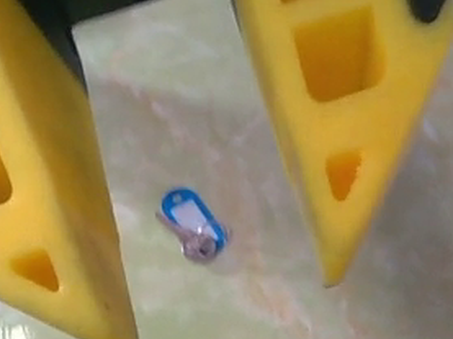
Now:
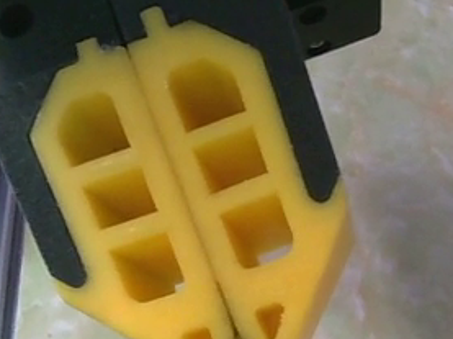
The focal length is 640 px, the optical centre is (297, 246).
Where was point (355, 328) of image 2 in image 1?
[327, 293]
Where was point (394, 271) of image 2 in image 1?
[369, 235]
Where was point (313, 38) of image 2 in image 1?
moved
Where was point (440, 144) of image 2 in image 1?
hidden
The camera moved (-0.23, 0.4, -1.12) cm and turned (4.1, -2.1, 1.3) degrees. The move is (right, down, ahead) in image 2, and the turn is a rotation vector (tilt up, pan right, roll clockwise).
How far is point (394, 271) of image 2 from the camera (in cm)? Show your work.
In image 1: (369, 235)
Lens distortion: small
With the camera's turn undone = (369, 235) rotated by (-4.1, 2.1, -1.3) degrees = (393, 279)
Disparity in y = 279 - 271 = 8 px, too small to triangulate
Estimated depth: about 37.7 cm
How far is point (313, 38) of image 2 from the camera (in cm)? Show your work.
In image 1: it moved, so can't triangulate
Estimated depth: about 15.3 cm
